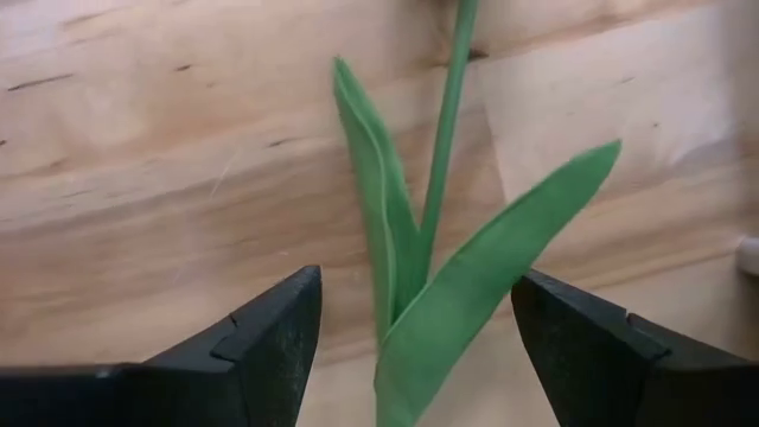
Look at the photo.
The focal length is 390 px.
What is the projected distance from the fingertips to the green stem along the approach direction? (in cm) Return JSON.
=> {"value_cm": 1.2}
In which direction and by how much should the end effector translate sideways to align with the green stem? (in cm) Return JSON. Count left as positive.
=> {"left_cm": -0.5}
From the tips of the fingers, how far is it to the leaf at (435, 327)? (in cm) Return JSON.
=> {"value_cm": 2.1}
